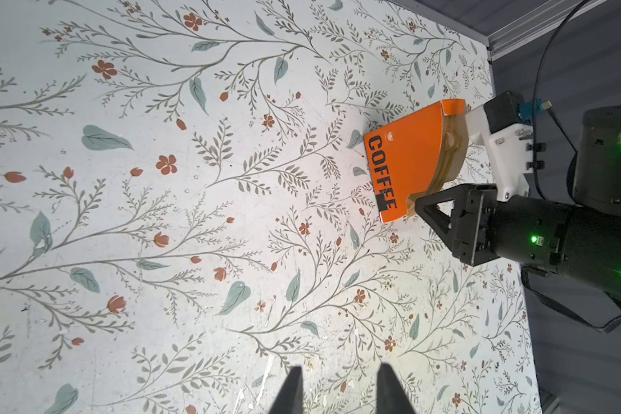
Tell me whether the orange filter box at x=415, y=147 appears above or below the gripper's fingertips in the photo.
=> Above
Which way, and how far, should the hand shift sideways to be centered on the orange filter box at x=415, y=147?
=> 3.6 in right
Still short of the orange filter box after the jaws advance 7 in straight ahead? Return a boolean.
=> True
